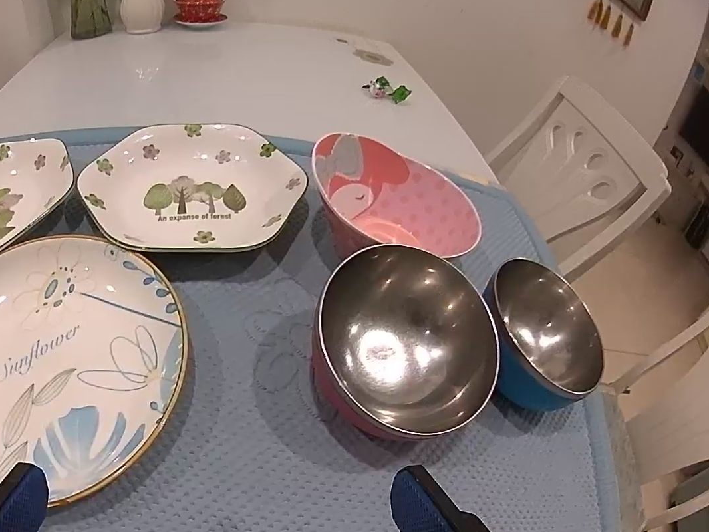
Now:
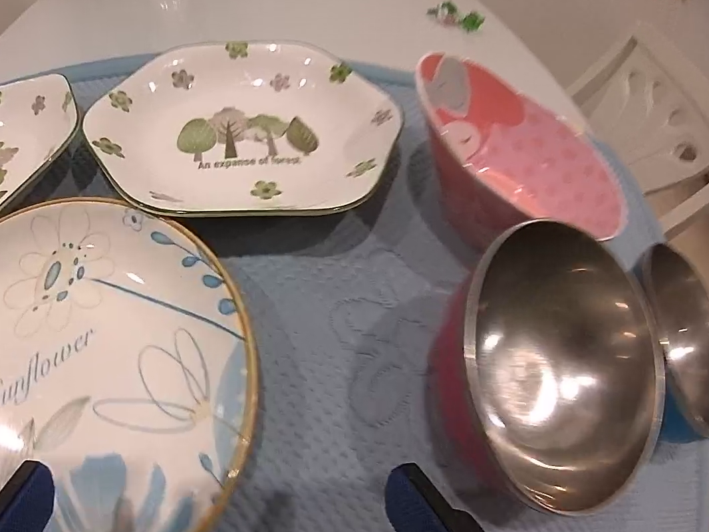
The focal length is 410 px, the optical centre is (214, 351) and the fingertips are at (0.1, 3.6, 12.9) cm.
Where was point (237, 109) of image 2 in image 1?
[189, 177]
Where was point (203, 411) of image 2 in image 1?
[153, 375]
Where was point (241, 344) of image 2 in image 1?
[179, 329]
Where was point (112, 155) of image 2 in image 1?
[97, 207]
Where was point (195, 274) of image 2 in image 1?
[152, 289]
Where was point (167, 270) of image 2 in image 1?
[133, 287]
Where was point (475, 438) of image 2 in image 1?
[335, 395]
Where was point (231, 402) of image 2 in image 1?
[171, 366]
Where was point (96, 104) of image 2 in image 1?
[87, 168]
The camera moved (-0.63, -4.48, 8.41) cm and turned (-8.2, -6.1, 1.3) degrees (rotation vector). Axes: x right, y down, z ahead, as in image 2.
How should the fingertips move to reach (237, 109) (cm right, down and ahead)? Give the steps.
Same point in image 1: (189, 177)
Lens distortion: too large to triangulate
Depth by eye ≈ 24.5 cm
Right of the camera ≈ 1.6 cm
Down from the camera ≈ -16.6 cm
From the fingertips = (right, down, depth) - fingertips = (1.6, -16.6, 24.5) - (0.1, 3.6, 12.9) = (1.5, -20.2, 11.6) cm
Between the fingers? no
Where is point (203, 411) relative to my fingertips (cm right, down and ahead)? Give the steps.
Same point in image 1: (153, 375)
Lens distortion: small
Corrected for the turn = (153, 375) rotated by (8.2, 6.1, -1.3) degrees = (197, 317)
Shift in y = 317 - 411 = -94 px
Pixels from centre = 317 - 351 = -34 px
Depth = (focal length × move down - pixels from centre × move ahead) / shift = (410 × (-4.48) - (-34) × 8.41) / (-94) = (-1836.8 - (-285.94)) / (-94) = -1550.86 / (-94) = 16.5 cm
Right of the camera = (x - centre x) × depth / focal length = (203 - 214) × 16.5 / 410 = -0.4 cm
Down from the camera = (y - centre y) × depth / focal length = (411 - 351) × 16.5 / 410 = 2.4 cm
From the fingertips = (right, down, depth) - fingertips = (-0.4, 2.4, 16.5) - (0.1, 3.6, 12.9) = (-0.5, -1.2, 3.6) cm
Between the fingers? no
